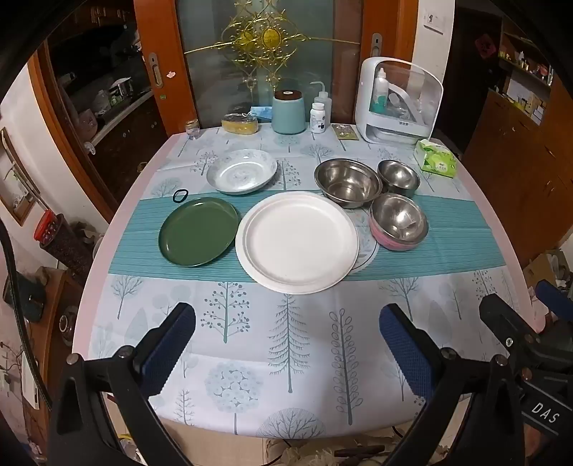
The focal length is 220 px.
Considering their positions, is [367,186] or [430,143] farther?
[430,143]

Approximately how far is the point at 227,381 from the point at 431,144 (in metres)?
0.778

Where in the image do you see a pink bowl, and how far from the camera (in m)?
[390, 245], 0.354 m

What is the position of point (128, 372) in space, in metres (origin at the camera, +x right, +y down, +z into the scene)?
(-0.055, 0.046, 0.053)

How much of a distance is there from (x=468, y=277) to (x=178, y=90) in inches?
40.66

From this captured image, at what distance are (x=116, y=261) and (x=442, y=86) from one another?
3.262 feet

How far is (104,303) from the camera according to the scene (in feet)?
1.102

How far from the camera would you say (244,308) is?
0.342m

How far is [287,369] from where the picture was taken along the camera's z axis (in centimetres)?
28.5

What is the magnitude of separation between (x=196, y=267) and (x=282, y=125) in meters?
0.508

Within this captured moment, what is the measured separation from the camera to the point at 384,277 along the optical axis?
36.4cm

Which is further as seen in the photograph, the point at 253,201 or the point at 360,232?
the point at 253,201

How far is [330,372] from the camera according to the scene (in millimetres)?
279

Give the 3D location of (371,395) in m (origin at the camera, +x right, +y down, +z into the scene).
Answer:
(0.128, 0.227, 0.252)

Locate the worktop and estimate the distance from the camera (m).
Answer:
(251, 358), 0.295 m

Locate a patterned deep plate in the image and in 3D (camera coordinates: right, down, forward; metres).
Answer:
(242, 171), at (-0.110, -0.184, 0.540)

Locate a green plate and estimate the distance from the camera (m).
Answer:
(199, 231), 0.426 m

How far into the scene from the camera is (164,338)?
7.6cm

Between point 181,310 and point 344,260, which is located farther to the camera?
point 344,260

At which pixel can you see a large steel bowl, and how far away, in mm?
[347, 182], 493 mm

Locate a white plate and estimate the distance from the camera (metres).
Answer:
(297, 242), 0.412 metres

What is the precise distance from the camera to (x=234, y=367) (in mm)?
286

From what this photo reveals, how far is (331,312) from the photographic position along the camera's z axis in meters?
0.334
